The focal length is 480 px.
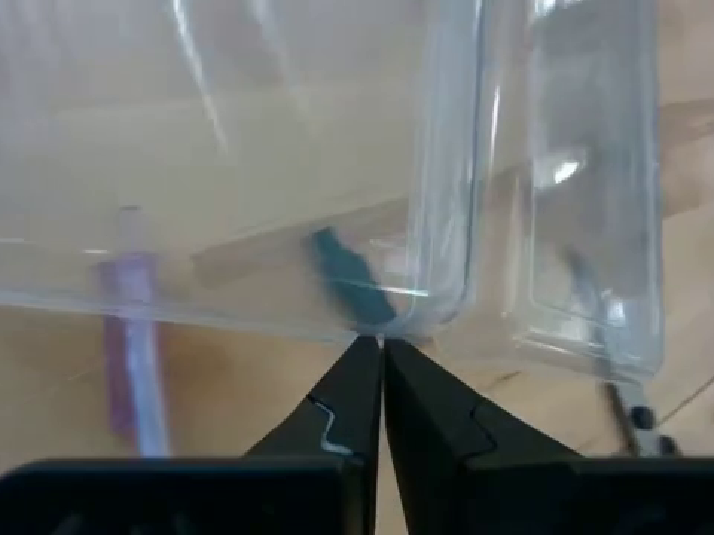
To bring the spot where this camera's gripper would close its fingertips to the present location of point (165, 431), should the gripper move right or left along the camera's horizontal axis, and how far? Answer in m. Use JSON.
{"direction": "left", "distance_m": 0.069}

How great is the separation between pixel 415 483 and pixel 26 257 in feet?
0.453

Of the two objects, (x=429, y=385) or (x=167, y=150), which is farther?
(x=167, y=150)

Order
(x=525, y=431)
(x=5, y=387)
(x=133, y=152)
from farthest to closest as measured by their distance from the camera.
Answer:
(x=133, y=152) > (x=5, y=387) > (x=525, y=431)

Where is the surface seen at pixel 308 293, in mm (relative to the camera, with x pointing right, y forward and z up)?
(-20, 195, -11)

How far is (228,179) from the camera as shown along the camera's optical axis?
0.186 meters

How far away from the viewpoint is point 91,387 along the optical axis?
14.7cm

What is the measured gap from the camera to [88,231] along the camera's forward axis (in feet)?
0.513

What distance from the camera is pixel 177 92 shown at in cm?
18.2

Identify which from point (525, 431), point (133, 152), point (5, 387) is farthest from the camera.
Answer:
point (133, 152)

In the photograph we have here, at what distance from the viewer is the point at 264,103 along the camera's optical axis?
0.202 m

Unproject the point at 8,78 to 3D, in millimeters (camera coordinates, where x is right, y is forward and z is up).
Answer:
(-115, 153, 62)

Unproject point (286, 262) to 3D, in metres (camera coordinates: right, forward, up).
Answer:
(-0.028, 0.192, 0.002)

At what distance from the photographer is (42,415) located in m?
0.139

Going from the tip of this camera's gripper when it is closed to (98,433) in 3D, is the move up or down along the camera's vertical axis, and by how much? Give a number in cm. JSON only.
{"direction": "down", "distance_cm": 3.2}

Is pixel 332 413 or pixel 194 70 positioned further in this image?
pixel 194 70

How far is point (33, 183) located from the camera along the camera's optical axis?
0.495 feet

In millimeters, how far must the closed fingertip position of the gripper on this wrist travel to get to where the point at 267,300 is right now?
86

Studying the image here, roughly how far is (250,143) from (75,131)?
0.063 metres

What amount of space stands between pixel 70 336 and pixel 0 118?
0.244 ft

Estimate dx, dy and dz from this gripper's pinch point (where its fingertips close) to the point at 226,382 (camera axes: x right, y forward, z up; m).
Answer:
(-0.052, 0.060, -0.021)

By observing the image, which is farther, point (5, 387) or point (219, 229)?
point (219, 229)

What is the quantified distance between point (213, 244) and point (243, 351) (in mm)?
41

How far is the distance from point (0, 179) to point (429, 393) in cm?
15.1

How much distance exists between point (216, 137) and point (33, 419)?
0.116 m

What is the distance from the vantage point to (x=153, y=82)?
0.178 meters

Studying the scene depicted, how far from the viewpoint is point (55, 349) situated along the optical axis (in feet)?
0.473
